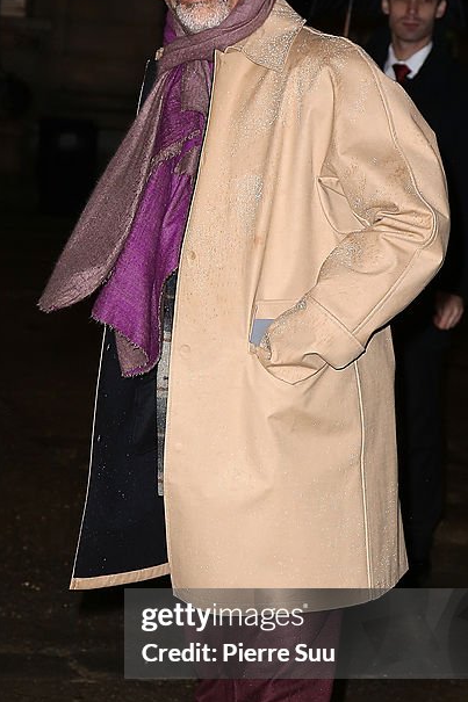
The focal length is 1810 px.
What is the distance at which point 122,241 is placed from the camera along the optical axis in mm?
3473

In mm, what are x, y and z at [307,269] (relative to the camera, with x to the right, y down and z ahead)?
(135, -150, 3359)

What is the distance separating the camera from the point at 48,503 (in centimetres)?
736

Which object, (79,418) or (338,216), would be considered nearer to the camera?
(338,216)

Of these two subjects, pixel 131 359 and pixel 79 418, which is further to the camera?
pixel 79 418

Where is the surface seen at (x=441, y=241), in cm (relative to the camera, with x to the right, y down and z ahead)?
(38, -20, 332)

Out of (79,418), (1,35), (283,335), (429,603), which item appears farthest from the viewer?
(1,35)

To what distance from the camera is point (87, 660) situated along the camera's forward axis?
218 inches

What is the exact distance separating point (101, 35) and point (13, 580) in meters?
17.6

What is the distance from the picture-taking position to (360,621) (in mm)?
5851

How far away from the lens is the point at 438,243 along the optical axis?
3310 mm

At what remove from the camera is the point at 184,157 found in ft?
11.4

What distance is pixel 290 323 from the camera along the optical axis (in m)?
3.26

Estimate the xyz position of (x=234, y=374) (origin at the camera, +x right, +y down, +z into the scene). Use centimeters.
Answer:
(0, 4, 335)

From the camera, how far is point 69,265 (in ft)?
11.8

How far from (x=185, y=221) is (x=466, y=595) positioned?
320cm

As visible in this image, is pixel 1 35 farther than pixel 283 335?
Yes

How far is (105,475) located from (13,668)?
196cm

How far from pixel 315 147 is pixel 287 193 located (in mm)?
97

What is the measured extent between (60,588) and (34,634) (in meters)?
0.52

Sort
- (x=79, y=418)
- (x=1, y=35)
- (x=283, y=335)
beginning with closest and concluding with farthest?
1. (x=283, y=335)
2. (x=79, y=418)
3. (x=1, y=35)

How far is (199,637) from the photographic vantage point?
146 inches

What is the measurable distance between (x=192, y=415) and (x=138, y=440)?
0.80 feet
